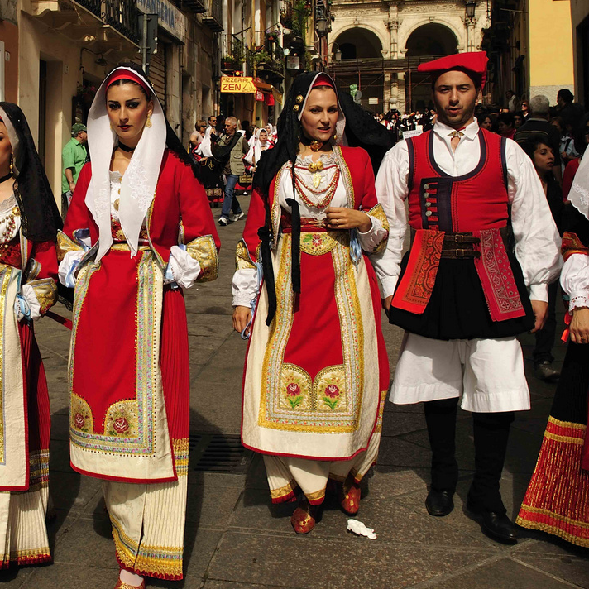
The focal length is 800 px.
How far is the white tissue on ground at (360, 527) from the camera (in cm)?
323.8
